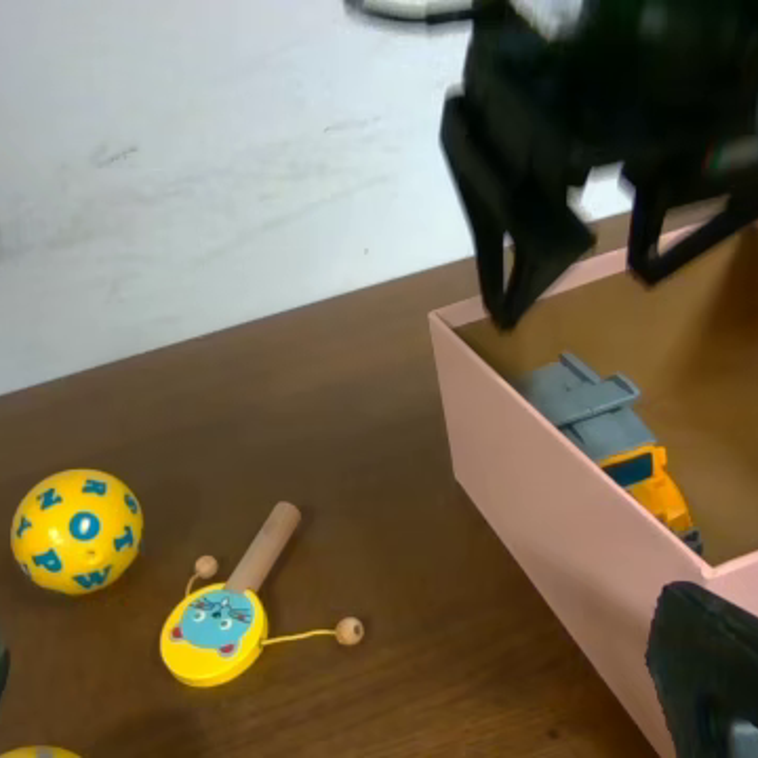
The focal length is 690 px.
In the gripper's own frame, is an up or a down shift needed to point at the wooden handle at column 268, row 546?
down
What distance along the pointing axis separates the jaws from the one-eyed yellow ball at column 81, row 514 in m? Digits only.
0.198
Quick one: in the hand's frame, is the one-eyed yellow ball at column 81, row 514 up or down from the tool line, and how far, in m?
0.132 down
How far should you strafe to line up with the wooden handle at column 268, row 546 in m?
0.032 left
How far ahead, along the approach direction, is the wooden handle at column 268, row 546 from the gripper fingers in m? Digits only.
0.203
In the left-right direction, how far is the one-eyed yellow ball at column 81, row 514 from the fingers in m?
0.122 left
